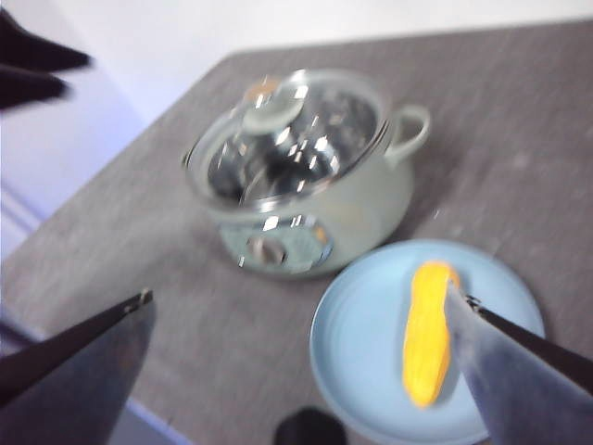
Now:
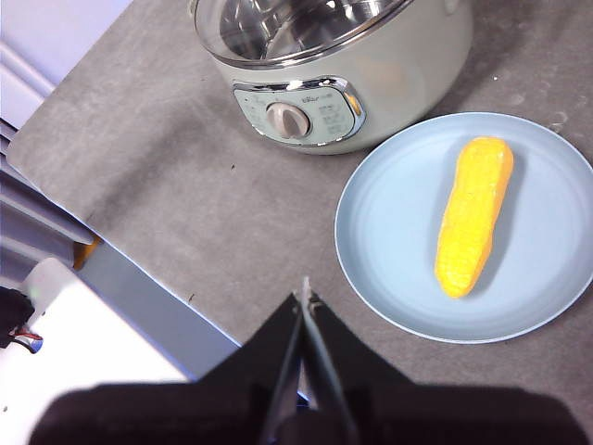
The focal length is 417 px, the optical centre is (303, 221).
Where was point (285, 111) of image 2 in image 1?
[263, 245]
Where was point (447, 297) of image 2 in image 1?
[417, 406]
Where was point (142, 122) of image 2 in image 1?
[127, 253]
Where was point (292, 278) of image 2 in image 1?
[271, 397]
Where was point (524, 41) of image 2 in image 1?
[456, 185]
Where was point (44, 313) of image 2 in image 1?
out of view
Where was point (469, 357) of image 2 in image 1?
out of view
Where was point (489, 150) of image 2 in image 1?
[436, 273]
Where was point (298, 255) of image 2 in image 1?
[276, 374]
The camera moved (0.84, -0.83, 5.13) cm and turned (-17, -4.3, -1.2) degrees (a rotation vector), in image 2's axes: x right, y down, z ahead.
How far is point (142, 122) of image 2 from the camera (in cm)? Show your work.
Same point in image 1: (127, 253)
Lens distortion: small
Without the rotation = (127, 253) rotated by (17, 4.3, 1.2) degrees = (160, 125)
Shift in x = 160 − 142 = 18 px
Pixels from centre = 160 − 303 = -143 px
Depth = (focal length × move right − pixels from centre × move ahead) / shift = (417 × 0.84 − (-143) × 5.13) / 18 = (350.28 − (-733.59)) / 18 = 1083.87 / 18 = 60.2 cm
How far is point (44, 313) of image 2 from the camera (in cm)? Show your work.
Same point in image 1: out of view, so can't triangulate
Depth ≈ 50.1 cm
